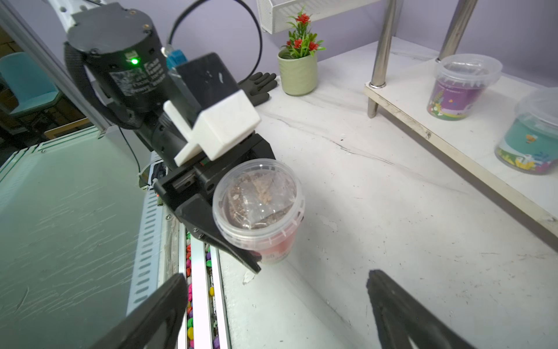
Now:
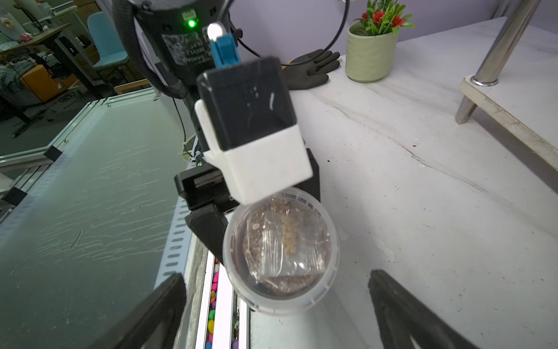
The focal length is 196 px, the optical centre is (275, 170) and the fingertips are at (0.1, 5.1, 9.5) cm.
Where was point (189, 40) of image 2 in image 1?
[134, 74]
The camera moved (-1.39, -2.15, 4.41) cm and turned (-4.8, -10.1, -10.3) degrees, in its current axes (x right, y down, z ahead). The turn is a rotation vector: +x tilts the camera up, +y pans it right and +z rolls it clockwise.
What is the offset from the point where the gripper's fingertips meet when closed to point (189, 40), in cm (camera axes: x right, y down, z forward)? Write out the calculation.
Same point in image 1: (134, 74)
Lens distortion: small
Without the rotation = (134, 74) rotated by (4.8, 10.1, 10.3) degrees = (195, 43)
Shift in x = 195 - 189 = 6 px, too small to triangulate
Depth ~ 12.0 cm
Right of the camera ~ -5.3 cm
Down from the camera ~ -7.4 cm
Offset = (right, down, depth) - fingertips = (-5.3, -7.4, 12.0) - (0.1, 5.1, 9.5) = (-5.4, -12.5, 2.5) cm
Is that point where the fingertips would close? no
